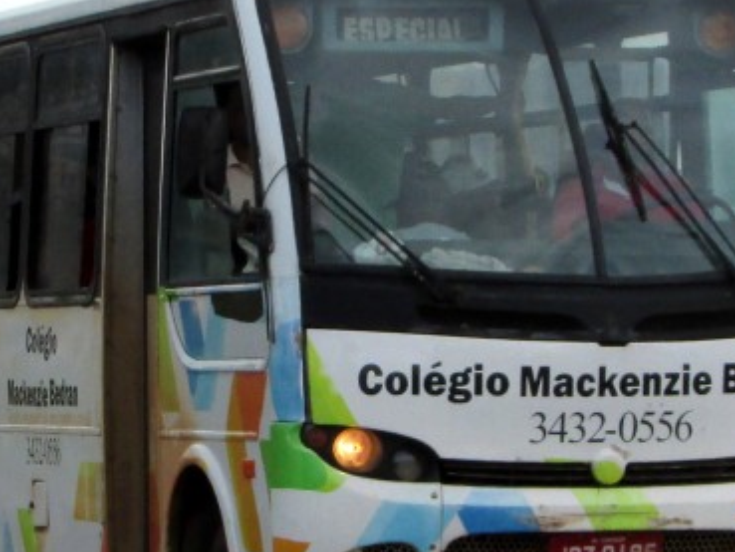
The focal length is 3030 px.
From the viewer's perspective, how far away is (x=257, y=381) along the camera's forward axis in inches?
407

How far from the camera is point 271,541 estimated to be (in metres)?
10.1

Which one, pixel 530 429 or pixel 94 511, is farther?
pixel 94 511

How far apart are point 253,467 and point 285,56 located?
4.68 feet

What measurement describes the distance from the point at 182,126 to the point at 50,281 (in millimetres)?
1841

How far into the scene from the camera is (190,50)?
37.1 ft

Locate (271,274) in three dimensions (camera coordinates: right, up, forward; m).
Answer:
(-0.32, 0.01, 10.22)

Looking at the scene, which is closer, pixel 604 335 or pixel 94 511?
pixel 604 335

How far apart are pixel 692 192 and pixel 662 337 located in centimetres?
60

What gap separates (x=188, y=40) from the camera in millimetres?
11319

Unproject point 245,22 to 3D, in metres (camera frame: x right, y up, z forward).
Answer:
(-0.42, 0.88, 10.60)

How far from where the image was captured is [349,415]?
996 centimetres

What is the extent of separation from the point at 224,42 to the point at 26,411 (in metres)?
2.66

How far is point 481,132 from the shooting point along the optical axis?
10482mm

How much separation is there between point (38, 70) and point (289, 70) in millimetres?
2764

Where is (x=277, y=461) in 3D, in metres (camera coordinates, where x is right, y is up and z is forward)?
(-0.30, -0.62, 10.07)

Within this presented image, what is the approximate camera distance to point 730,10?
11067mm

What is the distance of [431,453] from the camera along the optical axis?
10000mm

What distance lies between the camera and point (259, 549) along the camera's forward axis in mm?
10209

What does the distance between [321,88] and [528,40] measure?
777mm
